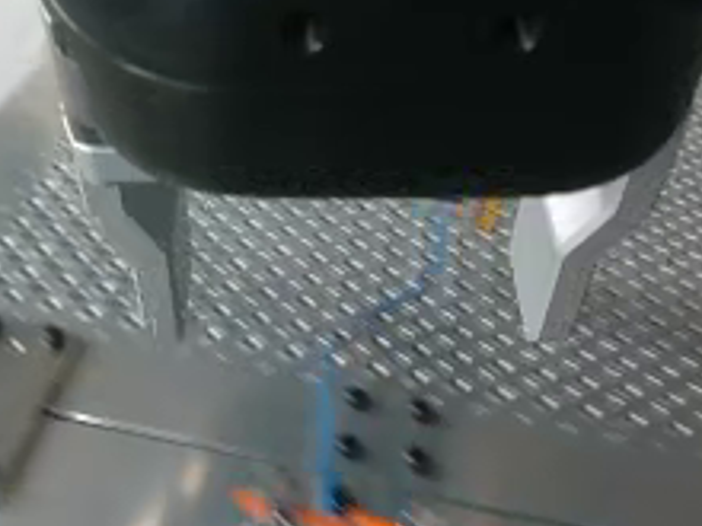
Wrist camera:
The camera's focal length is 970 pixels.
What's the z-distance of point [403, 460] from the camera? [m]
0.413 metres.
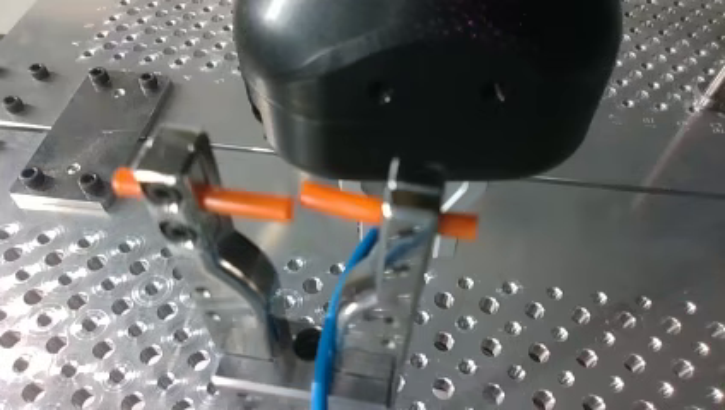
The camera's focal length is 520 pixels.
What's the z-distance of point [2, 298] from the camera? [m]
0.229 metres.
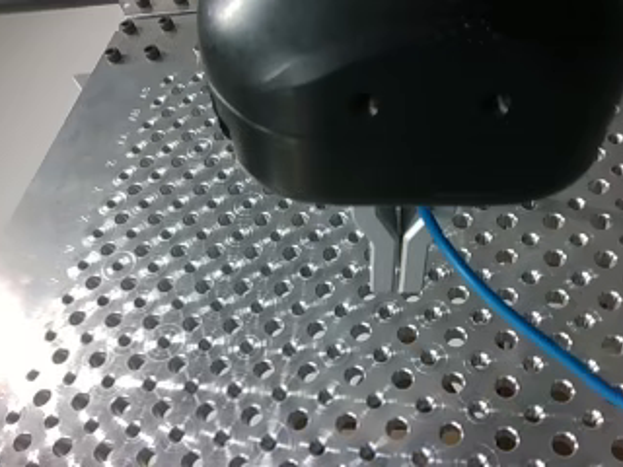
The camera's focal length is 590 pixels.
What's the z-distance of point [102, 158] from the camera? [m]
0.360 metres.
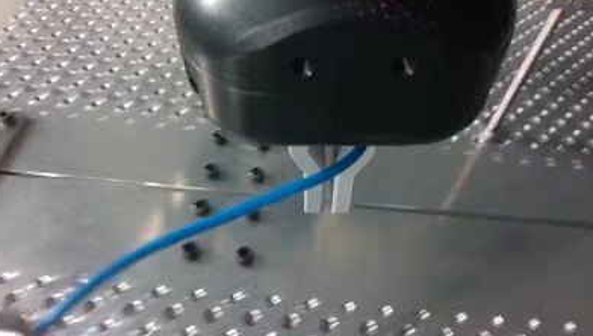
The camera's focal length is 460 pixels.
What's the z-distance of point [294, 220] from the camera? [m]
0.277 metres.
